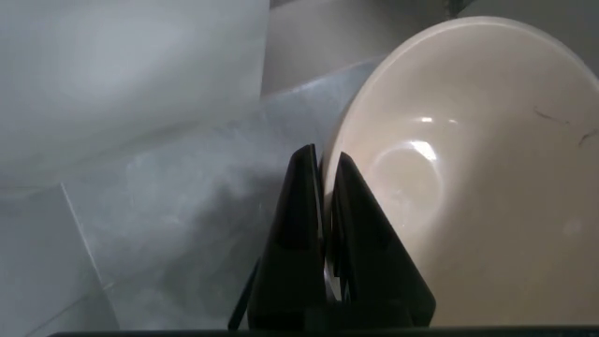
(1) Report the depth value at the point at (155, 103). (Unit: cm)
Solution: Roughly 35.1 centimeters.
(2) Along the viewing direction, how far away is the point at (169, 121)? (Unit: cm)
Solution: Somewhere near 44.6 centimeters.
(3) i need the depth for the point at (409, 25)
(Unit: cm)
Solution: It's roughly 61.6 centimeters from the lens.
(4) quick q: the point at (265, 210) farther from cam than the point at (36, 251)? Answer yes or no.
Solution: yes
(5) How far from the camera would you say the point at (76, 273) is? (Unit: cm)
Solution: Estimated at 57.6 centimeters.
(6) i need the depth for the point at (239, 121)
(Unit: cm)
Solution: It's 70.6 centimeters away.
